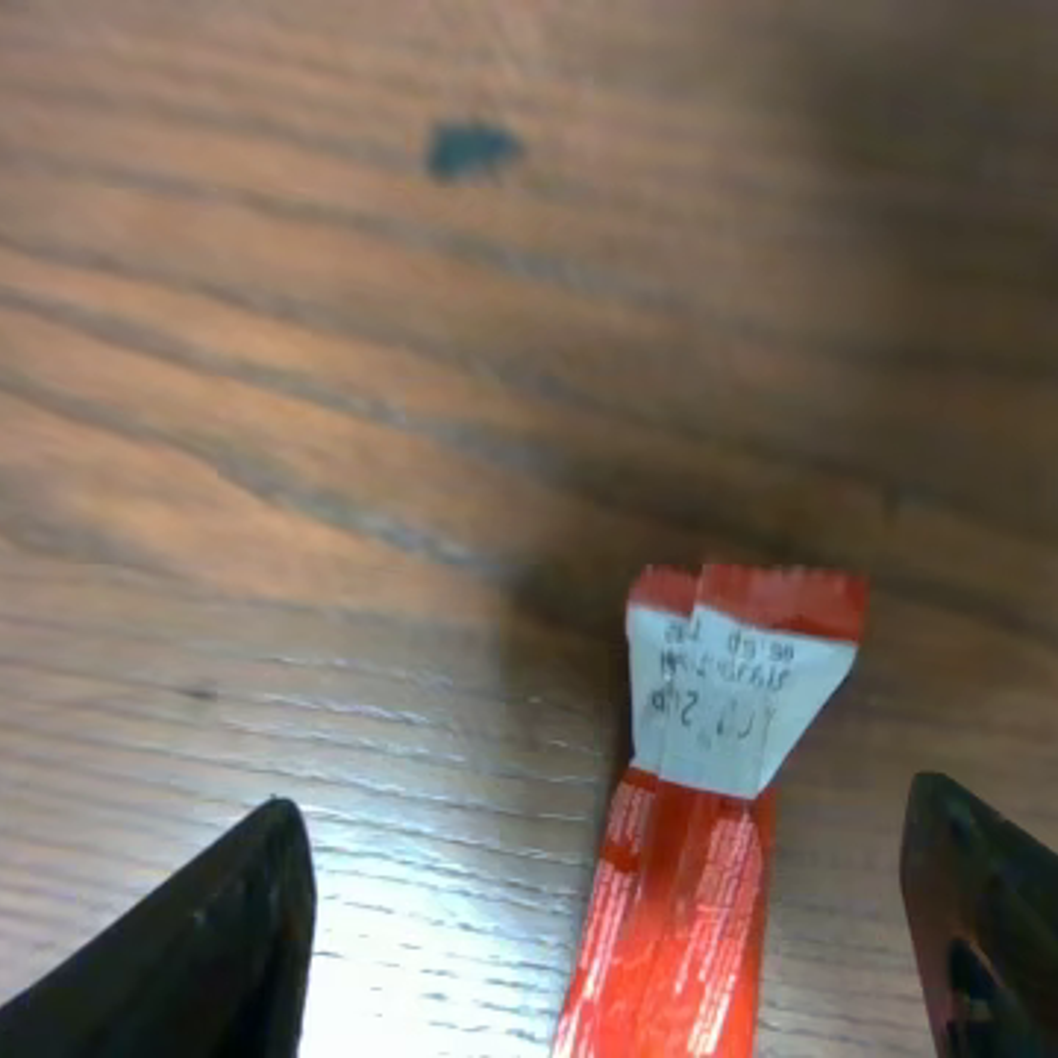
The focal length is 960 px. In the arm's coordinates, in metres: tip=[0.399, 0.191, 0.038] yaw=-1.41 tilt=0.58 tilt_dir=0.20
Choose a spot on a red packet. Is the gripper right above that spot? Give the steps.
Red packet: pixel (742, 633)
Spot straight below the gripper: (591, 821)
Offset right in the image ≈ 0.020 m
Offset up in the image ≈ 0.026 m
Image right, in the arm's axes = (cos(yaw), sin(yaw)) = (cos(-1.41), sin(-1.41)) = (0.160, -0.987)
Image up, in the arm's axes = (-sin(yaw), cos(yaw)) = (0.987, 0.160)
Move = offset right · image right + offset up · image up = 0.020 · (0.160, -0.987) + 0.026 · (0.987, 0.160) = (0.029, -0.016) m
Goal = tip + move = (0.399, 0.191) + (0.029, -0.016) = (0.428, 0.175) m
Length of the move = √(0.029² + (-0.016)²) = 0.033 m
Lined up (within 0.02 m)? 0.033 ≥ 0.02, so no
